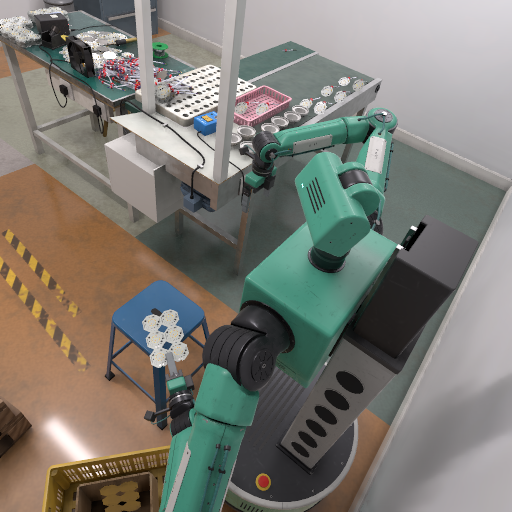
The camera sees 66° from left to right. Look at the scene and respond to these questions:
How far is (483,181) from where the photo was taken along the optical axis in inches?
122.15

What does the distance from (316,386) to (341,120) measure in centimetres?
77.5

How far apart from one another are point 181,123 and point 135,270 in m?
0.803

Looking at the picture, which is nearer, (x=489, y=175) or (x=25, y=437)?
(x=25, y=437)

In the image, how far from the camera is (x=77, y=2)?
366.6 centimetres

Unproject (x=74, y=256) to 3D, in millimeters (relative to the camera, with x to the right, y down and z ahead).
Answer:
(-943, 3, 2032)

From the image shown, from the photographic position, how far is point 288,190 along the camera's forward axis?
104.94 inches

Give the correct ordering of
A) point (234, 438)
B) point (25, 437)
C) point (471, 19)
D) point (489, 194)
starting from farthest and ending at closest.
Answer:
point (489, 194) → point (471, 19) → point (25, 437) → point (234, 438)

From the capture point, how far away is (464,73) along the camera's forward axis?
2809 millimetres

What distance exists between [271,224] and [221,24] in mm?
2524

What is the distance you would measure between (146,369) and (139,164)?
2.832 ft

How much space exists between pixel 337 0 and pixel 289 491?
10.953 ft

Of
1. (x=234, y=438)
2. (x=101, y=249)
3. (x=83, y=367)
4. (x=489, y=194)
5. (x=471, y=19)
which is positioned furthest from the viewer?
(x=489, y=194)

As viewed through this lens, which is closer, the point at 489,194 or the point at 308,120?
the point at 308,120

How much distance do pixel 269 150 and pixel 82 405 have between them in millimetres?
1227

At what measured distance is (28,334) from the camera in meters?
1.712

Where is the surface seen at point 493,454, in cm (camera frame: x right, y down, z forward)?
(44.1, 36.9, 72.6)

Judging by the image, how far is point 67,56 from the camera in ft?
6.166

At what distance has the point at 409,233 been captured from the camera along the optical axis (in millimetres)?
698

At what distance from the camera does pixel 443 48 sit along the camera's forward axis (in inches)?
110.42

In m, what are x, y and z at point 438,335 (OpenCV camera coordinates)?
(0.904, 0.394, 1.937)

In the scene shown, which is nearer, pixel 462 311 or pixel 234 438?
pixel 234 438

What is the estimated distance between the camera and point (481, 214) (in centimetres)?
279.8
